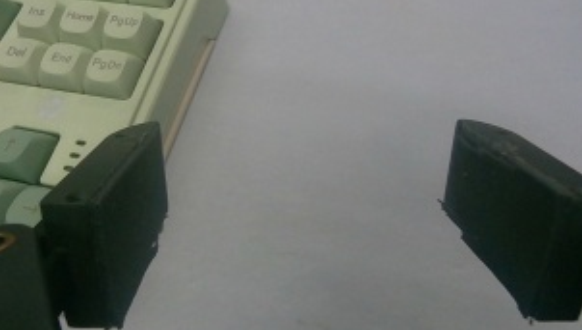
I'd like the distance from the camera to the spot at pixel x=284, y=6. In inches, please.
Roughly 8 in.
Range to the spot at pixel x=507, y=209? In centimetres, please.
About 8 cm from the camera.
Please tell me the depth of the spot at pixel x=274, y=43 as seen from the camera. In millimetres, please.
Maybe 200 mm.
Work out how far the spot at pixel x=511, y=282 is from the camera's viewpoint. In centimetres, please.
I'd say 8 cm.
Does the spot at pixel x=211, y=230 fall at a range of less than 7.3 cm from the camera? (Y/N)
N.
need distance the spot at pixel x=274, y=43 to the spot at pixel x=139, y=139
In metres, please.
The distance is about 0.13 m.
